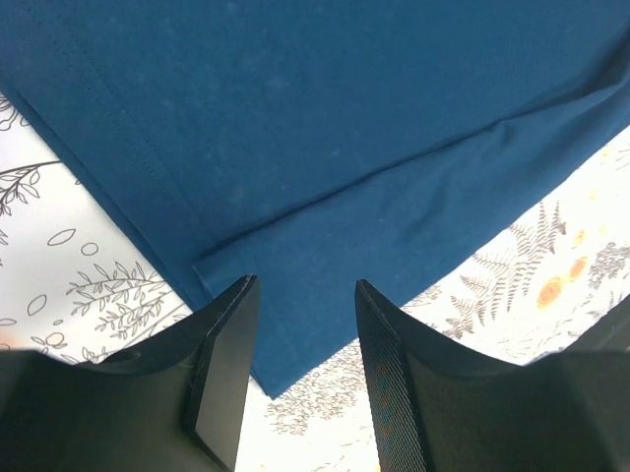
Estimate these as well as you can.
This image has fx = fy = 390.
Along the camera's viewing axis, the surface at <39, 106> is 134 millimeters out.
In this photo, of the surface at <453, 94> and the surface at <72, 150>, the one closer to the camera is the surface at <72, 150>.
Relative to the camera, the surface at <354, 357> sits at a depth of 267 millimeters.
